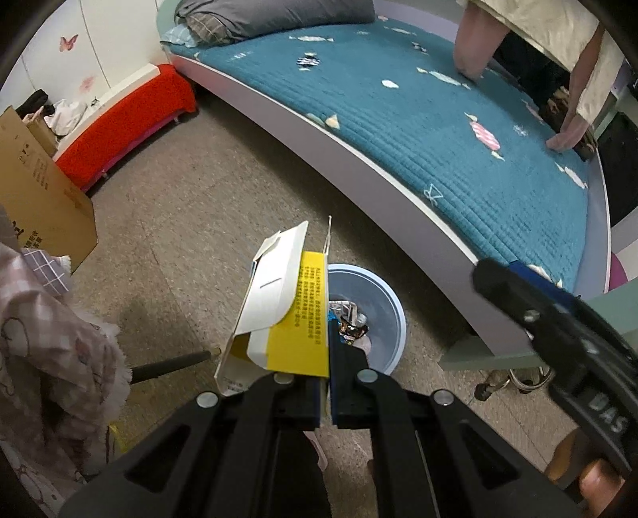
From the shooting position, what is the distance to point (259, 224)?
79.9cm

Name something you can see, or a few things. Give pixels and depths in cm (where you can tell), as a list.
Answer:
- red bench (132, 120)
- teal quilt (439, 120): 40.6 cm
- brown carton (40, 191)
- light blue trash bin (393, 319): 46.1 cm

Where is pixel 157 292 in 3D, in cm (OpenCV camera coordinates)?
(-56.3, 8.9, 70.4)

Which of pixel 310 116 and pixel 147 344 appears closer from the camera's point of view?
pixel 310 116

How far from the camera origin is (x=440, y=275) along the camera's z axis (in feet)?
1.367

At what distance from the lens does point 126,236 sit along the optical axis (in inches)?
30.70

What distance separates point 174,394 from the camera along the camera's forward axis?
1.927 ft

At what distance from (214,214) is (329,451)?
86.4 cm

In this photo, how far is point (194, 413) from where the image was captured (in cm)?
5.6

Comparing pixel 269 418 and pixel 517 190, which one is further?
pixel 517 190

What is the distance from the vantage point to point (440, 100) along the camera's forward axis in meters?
0.446

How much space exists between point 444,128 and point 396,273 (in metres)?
0.464

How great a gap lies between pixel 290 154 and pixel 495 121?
0.757 meters

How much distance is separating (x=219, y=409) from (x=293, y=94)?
56.1cm

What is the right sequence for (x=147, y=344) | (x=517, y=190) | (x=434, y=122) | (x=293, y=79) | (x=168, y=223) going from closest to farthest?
(x=517, y=190) < (x=434, y=122) < (x=293, y=79) < (x=147, y=344) < (x=168, y=223)

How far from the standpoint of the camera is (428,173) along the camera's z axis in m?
0.344

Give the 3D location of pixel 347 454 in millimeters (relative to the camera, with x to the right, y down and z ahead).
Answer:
(77, 544, 551)

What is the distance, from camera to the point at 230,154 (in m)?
0.923
